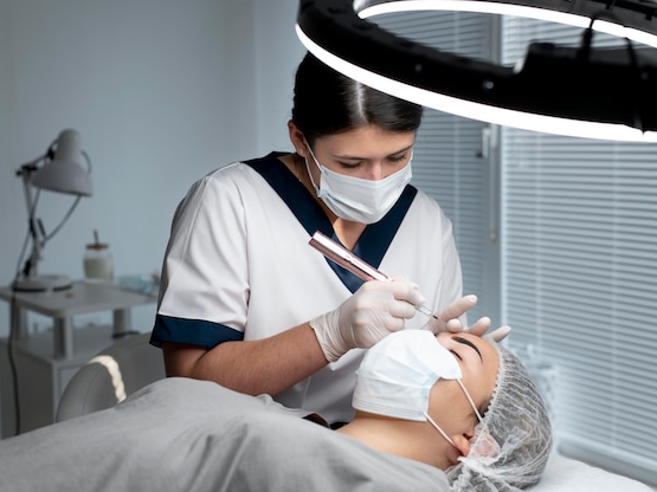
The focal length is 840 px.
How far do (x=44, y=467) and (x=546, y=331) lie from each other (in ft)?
7.56

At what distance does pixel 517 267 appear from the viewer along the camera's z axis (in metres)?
3.14

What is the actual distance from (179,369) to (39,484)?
17.2 inches

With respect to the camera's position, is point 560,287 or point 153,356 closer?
point 153,356

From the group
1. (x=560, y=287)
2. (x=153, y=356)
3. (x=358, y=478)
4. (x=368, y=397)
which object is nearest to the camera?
(x=358, y=478)

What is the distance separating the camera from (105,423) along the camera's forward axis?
1.13m

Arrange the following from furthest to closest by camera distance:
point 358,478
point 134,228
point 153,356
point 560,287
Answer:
point 134,228 > point 560,287 > point 153,356 > point 358,478

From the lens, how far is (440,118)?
340cm

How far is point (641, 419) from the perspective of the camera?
8.99 ft

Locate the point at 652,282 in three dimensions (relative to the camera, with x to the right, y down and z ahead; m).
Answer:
(1.02, 0.11, 2.66)

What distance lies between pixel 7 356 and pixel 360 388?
180 centimetres

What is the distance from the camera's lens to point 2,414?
2825 millimetres

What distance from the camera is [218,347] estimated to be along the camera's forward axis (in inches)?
55.7

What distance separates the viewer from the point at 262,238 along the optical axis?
59.7 inches

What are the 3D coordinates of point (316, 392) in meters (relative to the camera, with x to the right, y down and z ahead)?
(-0.02, 0.27, 1.53)

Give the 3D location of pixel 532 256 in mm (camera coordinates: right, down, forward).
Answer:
(743, 37, 3068)

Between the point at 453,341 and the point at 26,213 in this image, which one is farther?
the point at 26,213

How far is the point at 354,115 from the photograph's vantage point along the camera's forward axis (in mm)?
1401

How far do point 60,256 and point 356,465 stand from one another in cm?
273

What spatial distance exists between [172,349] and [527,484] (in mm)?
628

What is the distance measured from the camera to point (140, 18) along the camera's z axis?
3.71 metres

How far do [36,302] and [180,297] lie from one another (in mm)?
1379

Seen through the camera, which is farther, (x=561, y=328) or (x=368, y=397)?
(x=561, y=328)
